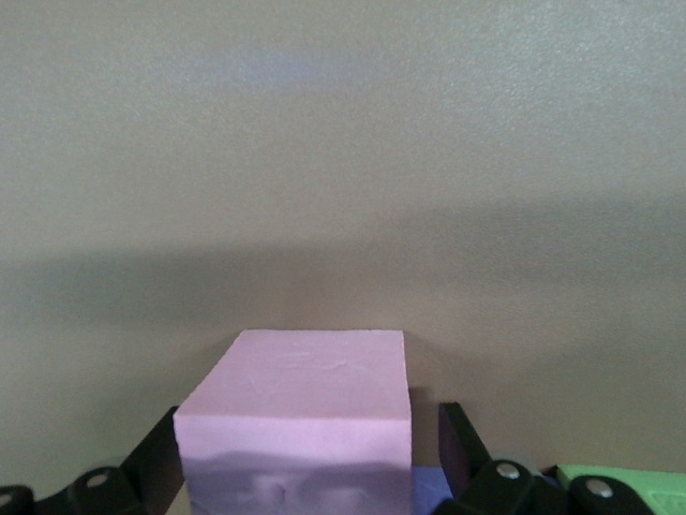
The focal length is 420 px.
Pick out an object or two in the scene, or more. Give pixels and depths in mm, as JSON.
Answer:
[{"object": "pink block", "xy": [307, 413], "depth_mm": 112}]

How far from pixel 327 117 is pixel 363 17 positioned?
0.114 ft

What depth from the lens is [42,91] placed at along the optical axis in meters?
0.153

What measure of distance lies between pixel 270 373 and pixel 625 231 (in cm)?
13.4

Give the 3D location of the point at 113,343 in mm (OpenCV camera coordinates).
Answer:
(-99, 36, 175)

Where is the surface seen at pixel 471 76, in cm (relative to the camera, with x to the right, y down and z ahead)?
(4.3, -6.2, 14.1)

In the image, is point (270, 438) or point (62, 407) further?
point (62, 407)

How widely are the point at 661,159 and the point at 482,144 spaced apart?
61 millimetres

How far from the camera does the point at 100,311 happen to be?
172 mm

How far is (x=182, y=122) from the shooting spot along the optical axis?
15.2 cm

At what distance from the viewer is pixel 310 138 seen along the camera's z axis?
0.149 meters

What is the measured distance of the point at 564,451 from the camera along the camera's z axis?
6.64 inches

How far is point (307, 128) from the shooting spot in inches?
5.85

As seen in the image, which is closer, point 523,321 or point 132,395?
point 523,321

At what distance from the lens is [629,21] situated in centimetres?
13.3

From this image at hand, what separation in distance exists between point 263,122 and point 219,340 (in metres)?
0.088

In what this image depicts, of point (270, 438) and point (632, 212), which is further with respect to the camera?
point (632, 212)

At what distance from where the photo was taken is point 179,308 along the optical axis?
168mm
